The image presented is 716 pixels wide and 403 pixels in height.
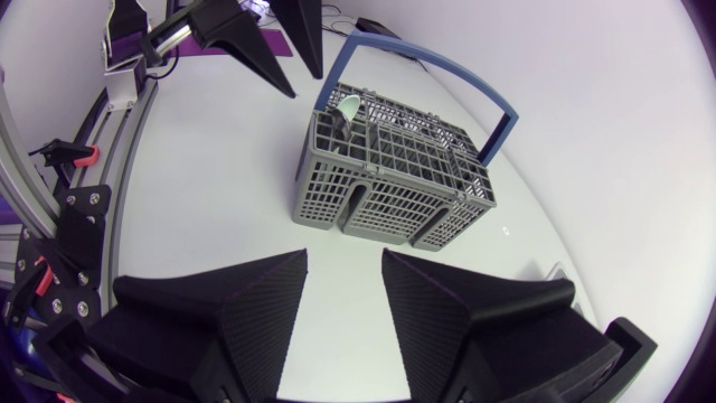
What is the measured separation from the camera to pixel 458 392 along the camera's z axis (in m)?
0.048

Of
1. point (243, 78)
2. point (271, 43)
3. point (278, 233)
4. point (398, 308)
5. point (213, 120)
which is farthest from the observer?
point (271, 43)

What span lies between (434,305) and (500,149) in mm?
779

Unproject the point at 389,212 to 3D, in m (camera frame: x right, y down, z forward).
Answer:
(0.046, 0.026, 0.276)

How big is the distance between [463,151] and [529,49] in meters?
0.571

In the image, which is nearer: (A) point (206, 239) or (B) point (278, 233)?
(A) point (206, 239)

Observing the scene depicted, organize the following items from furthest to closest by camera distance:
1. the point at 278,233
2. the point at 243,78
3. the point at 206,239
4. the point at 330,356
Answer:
the point at 243,78
the point at 278,233
the point at 206,239
the point at 330,356

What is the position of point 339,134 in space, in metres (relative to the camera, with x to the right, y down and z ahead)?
(-0.008, -0.050, 0.234)

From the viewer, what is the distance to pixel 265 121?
1.304 ft

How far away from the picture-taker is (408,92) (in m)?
0.683

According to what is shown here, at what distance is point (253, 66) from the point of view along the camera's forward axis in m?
0.143

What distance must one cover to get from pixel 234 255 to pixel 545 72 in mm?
824

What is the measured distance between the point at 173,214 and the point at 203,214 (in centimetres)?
3.8

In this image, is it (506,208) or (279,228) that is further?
(506,208)

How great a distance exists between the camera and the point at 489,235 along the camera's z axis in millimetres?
404

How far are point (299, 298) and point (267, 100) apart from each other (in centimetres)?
40.3

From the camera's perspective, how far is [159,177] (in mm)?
265

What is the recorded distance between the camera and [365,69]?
68.5cm

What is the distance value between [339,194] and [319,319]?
0.131 metres

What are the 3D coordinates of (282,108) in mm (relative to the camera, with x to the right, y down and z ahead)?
(-118, -146, 436)

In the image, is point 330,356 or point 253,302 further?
point 330,356

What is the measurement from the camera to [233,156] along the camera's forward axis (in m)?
0.330

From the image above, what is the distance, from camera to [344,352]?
21.9 centimetres
